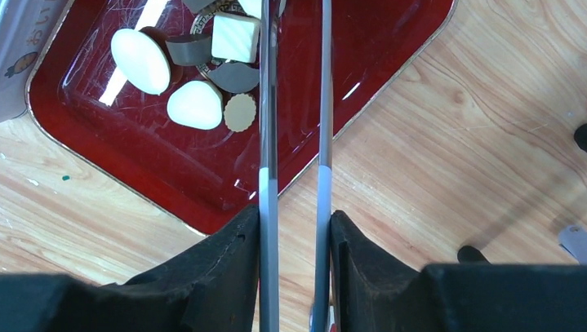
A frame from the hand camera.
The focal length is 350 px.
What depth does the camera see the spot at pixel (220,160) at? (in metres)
0.26
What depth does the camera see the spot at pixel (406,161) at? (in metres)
0.26
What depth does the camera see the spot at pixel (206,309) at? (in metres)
0.08
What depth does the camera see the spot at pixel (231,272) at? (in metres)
0.10
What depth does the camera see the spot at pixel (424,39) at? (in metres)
0.21
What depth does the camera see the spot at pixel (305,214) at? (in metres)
0.28
